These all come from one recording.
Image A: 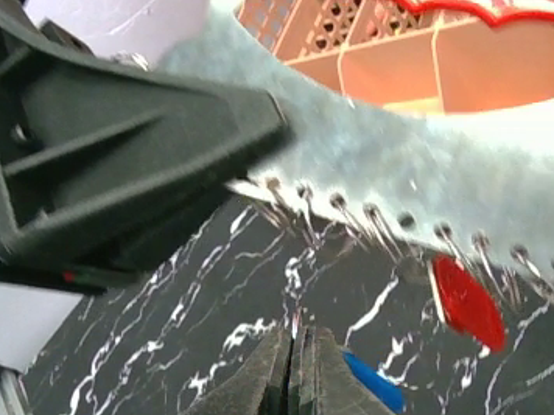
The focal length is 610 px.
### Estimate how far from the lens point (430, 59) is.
435 millimeters.

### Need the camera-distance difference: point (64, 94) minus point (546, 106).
44 millimeters.

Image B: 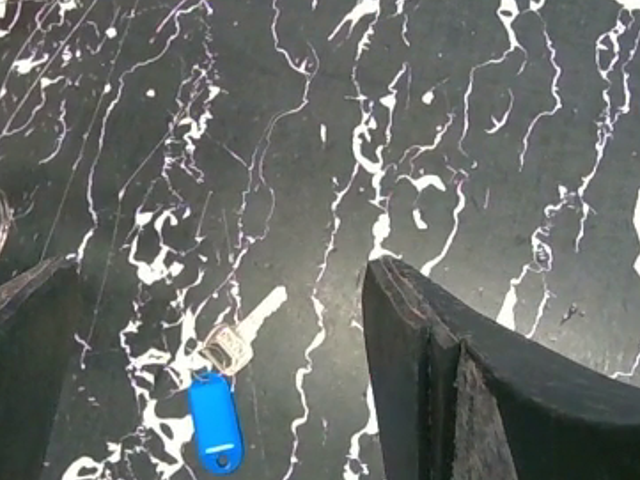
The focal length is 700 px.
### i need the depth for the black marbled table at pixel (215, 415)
346 millimeters.

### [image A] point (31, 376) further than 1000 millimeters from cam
No.

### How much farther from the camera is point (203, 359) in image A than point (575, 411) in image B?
444 millimeters.

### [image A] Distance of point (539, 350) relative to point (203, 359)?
279 millimeters.

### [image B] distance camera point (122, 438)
351 millimeters.

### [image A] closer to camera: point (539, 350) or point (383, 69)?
Point (539, 350).

